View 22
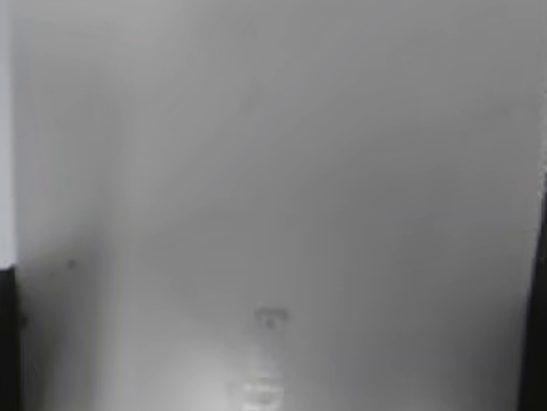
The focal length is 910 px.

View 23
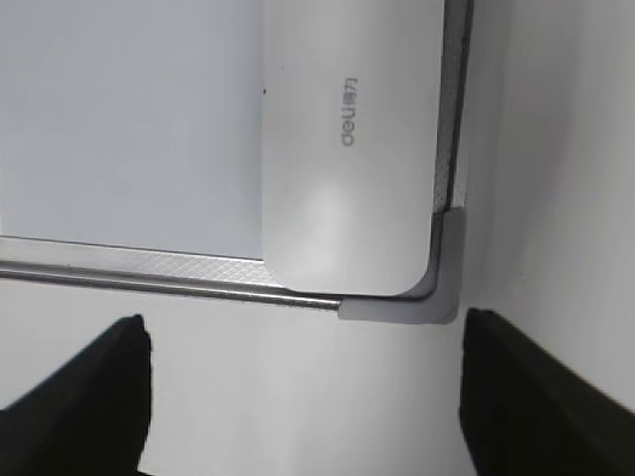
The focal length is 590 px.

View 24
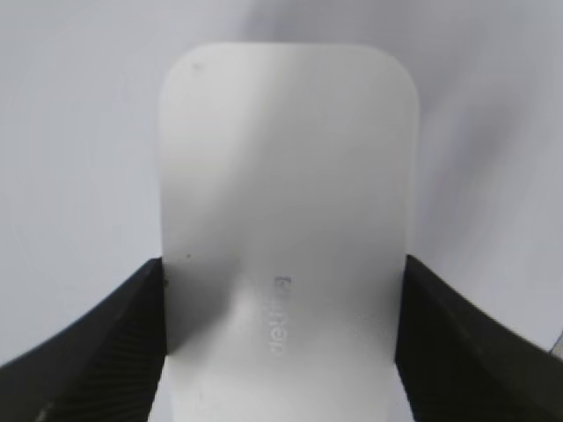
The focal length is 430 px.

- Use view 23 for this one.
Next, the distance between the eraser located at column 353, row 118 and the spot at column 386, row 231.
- about 4.3 cm
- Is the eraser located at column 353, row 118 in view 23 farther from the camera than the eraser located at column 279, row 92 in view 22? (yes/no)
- yes
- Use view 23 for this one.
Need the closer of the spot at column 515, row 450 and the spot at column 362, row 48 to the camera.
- the spot at column 515, row 450
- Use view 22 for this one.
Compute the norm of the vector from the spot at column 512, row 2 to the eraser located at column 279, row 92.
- about 2.8 cm
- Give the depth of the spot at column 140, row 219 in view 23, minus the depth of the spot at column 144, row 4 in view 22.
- 15.3 cm
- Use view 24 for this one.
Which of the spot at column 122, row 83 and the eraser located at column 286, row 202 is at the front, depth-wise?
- the eraser located at column 286, row 202
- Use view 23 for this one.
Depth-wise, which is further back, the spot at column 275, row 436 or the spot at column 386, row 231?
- the spot at column 275, row 436
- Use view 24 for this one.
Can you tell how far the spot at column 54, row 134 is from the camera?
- about 18.6 cm
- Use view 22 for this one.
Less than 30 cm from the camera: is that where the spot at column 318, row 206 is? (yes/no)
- yes
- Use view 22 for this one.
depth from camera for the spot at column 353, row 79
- about 10.4 cm
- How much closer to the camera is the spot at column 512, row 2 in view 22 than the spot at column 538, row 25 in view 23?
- 13.4 cm
